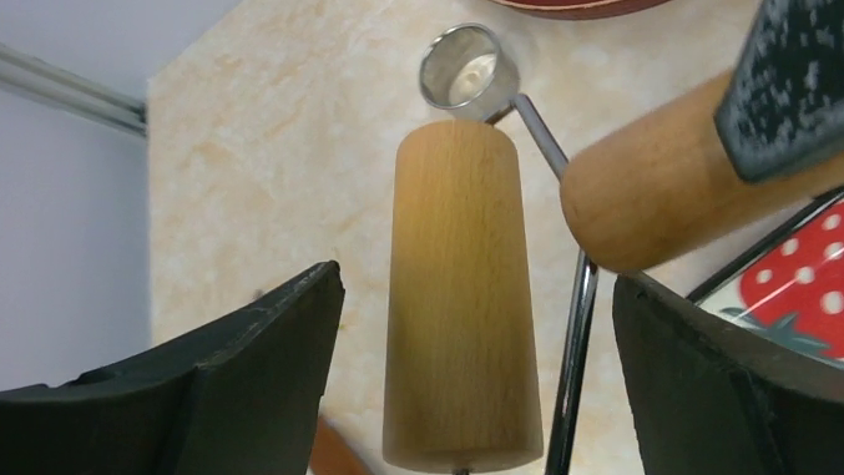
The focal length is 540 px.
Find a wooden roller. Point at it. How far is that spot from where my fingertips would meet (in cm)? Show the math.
Where the fingertips would meet: at (471, 279), depth ≈ 14.9 cm
Wooden roller: at (460, 353), depth ≈ 12.4 cm
Ahead = object depth − fingertip depth = 12.4 − 14.9 = -2.5 cm
Right of the fingertips ≈ -0.2 cm
Down from the fingertips ≈ 1.4 cm
Straight-line distance = √(ahead² + right² + down²) = √((-2.5)² + (-0.2)² + 1.4²) = 2.9 cm
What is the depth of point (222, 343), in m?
0.088
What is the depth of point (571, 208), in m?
0.106
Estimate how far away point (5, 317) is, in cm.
45.6
